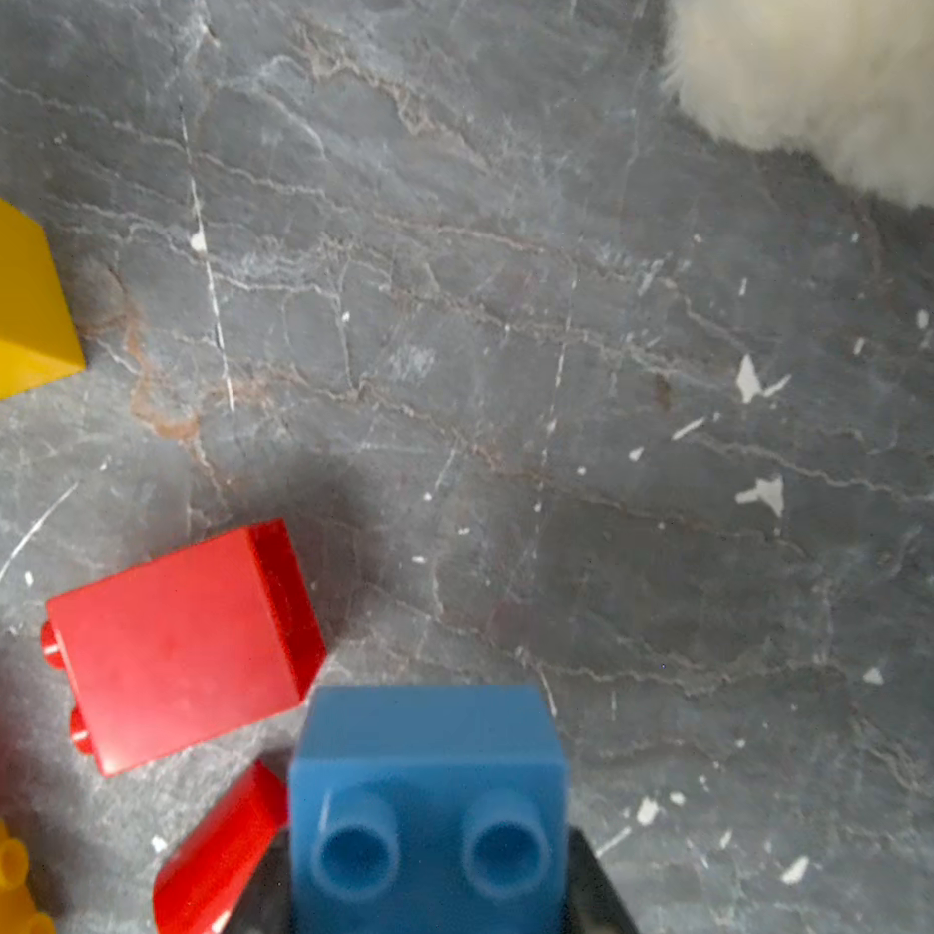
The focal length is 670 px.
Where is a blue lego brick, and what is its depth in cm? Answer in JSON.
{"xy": [431, 769], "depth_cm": 7.3}
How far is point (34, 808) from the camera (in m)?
0.149
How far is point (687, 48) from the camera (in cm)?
13.6
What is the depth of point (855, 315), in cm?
15.3
